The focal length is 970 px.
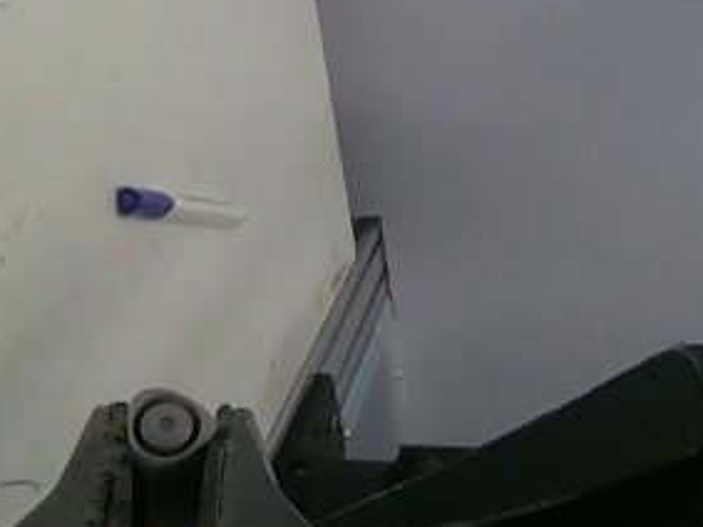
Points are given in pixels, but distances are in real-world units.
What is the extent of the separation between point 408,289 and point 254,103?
309 mm

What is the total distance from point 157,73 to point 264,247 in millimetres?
156

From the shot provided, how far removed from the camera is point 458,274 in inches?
31.84

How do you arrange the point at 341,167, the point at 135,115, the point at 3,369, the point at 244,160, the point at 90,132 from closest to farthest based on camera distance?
the point at 3,369 < the point at 90,132 < the point at 135,115 < the point at 244,160 < the point at 341,167

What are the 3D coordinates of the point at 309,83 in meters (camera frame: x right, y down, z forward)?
(-0.030, -0.122, 0.656)

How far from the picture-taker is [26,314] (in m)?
0.331

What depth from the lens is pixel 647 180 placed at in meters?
0.738

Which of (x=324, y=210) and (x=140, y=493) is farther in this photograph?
(x=324, y=210)

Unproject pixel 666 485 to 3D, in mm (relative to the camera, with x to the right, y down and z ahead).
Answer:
(58, 41, 188)

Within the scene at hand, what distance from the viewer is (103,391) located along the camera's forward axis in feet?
1.252

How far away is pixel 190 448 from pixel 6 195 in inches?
8.95

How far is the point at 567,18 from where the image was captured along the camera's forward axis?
27.22 inches

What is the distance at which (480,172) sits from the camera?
0.761 meters

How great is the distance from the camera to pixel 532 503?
189 mm

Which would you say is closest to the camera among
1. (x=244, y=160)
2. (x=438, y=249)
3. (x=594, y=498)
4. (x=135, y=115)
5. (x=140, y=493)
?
(x=140, y=493)

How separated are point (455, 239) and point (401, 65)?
0.150m

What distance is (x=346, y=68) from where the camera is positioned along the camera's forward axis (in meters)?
0.740

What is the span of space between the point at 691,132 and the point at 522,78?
0.406 ft

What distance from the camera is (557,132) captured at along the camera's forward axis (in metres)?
0.734

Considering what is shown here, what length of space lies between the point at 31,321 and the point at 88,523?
0.840ft

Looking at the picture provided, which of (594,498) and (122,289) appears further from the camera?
(122,289)

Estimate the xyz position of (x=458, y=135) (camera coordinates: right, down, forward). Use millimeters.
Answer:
(79, -98, 751)

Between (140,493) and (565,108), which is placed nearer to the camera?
(140,493)
